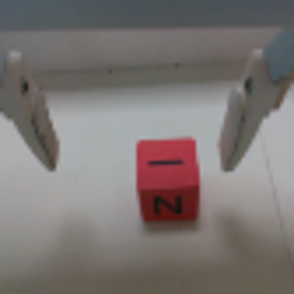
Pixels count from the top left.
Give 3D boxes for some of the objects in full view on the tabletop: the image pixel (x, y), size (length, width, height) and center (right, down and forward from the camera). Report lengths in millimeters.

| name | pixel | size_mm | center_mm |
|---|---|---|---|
| red cube | [166, 169] | [35, 34, 36] | [13, 21, 220] |

